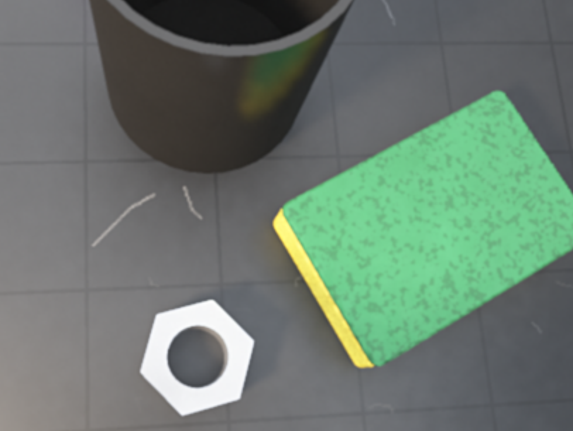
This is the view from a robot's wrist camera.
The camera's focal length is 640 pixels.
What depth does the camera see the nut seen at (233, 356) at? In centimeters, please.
Roughly 24.4 centimeters
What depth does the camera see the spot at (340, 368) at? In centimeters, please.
Roughly 27.1 centimeters
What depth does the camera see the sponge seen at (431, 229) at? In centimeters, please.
Roughly 26.6 centimeters
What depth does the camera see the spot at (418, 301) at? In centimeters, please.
Roughly 25.7 centimeters
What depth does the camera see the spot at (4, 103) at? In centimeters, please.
Roughly 27.3 centimeters
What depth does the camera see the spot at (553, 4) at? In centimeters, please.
Roughly 33.7 centimeters
